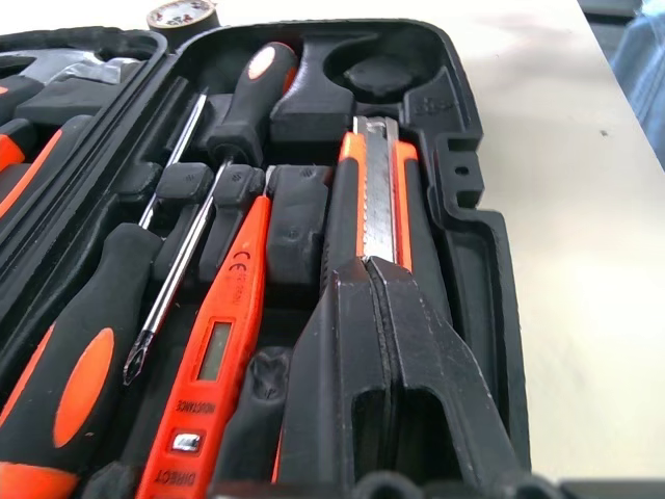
The orange-black utility knife at [376, 187] vs the slim orange screwdriver at [213, 353]: is the first one nearer the camera?
A. Yes
B. No

B.

How far does the surface at [253, 43] sit from the slim orange screwdriver at [213, 353]?
A. 29.6 cm
B. 48.7 cm
C. 18.0 cm

C.

Okay, the surface at [253, 43] versus the surface at [605, 184]: which one's closer to the camera?
A. the surface at [605, 184]
B. the surface at [253, 43]

A.

How far does the surface at [619, 282] lie from the point of view of this shot?
A. 28.5 cm
B. 19.9 cm
C. 9.6 cm
D. 13.9 cm

D.

Need to know if the surface at [222, 99] is further from the camera than the surface at [76, 269].
A. Yes
B. No

A.

How far does the surface at [393, 87] lie from the point of view of this shot?
A. 19.2 cm
B. 11.7 cm

A.

